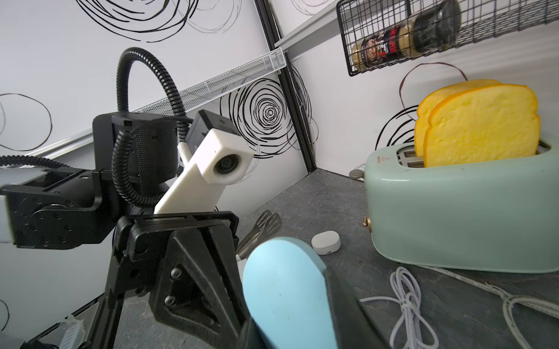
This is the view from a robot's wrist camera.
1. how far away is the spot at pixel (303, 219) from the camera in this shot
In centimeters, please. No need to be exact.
56 centimeters.
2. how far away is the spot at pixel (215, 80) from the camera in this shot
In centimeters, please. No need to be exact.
60 centimeters.
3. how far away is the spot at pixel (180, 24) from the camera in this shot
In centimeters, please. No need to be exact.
57 centimeters.
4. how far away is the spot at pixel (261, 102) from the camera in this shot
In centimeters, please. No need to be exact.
71 centimeters.
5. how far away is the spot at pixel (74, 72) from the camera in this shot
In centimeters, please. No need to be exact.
48 centimeters.
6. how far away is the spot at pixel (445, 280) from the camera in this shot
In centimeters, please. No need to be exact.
30 centimeters.
